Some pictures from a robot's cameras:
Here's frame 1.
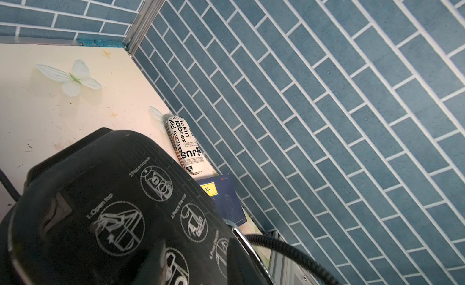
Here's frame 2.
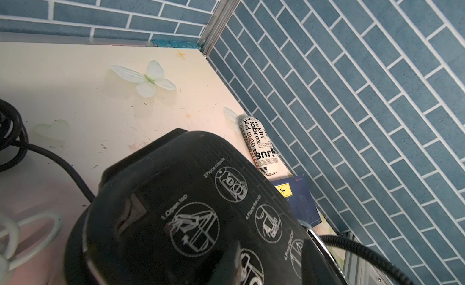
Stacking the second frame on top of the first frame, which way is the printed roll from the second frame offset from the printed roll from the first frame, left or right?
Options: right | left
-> right
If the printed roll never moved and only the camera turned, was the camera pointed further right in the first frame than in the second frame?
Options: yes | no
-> yes
